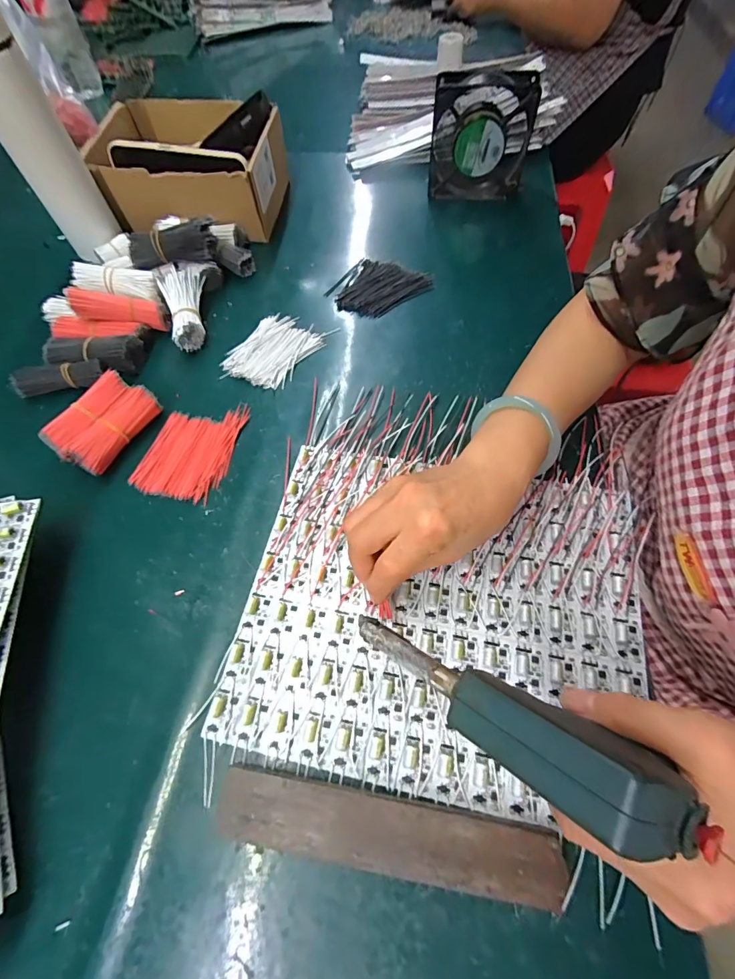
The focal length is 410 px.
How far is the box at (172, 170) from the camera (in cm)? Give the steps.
Endpoints: (84, 163), (288, 163)
Real span: about 26.4 cm
Span in the image = 288 - 84 = 204 px
Distance = focal length * real span / span in the image = 410 * 26.4 / 204 = 53.1 cm
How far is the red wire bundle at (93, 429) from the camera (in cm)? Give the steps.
Endpoints: (138, 386), (63, 461)
Real span: about 10.0 cm
Span in the image = sqrt((138 - 63)^2 + (461 - 386)^2) = 106 px
Distance = focal length * real span / span in the image = 410 * 10.0 / 106 = 38.7 cm
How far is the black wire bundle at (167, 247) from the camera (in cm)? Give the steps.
Endpoints: (128, 251), (217, 240)
Real span: about 10.0 cm
Span in the image = sqrt((217 - 128)^2 + (251 - 240)^2) = 90 px
Distance = focal length * real span / span in the image = 410 * 10.0 / 90 = 45.6 cm
